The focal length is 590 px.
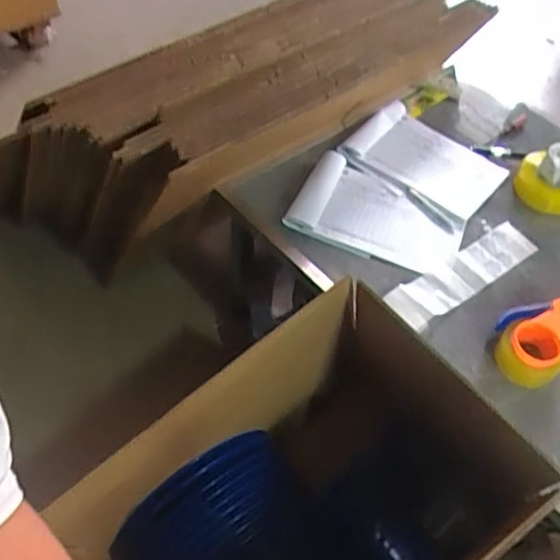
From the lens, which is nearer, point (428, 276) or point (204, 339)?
point (428, 276)

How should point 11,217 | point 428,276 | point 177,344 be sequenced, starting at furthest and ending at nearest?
point 177,344 → point 11,217 → point 428,276

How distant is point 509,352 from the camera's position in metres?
0.970

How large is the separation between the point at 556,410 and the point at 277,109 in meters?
0.688

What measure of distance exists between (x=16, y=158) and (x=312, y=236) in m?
0.563

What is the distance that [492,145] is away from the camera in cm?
135.0

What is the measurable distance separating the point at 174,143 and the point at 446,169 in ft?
1.979

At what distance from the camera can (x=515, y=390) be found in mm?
960

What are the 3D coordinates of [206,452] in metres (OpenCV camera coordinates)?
(-0.116, 0.272, 0.927)

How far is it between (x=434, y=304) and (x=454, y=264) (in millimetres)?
108

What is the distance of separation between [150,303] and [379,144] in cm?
66.6

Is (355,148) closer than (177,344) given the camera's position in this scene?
Yes

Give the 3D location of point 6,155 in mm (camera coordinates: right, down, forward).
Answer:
(-501, -228, 1076)

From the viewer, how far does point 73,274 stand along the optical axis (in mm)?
1431

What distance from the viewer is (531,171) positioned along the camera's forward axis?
4.039 ft

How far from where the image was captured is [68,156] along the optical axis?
1097mm

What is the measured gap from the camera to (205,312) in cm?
143.9

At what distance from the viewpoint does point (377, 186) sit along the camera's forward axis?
3.989ft

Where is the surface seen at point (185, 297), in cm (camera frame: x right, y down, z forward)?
(-22.9, 4.2, 142.2)

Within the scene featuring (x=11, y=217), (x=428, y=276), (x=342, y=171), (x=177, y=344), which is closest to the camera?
(x=428, y=276)

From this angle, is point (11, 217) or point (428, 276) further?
point (11, 217)

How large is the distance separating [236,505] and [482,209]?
0.754m

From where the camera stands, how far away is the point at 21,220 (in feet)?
4.436
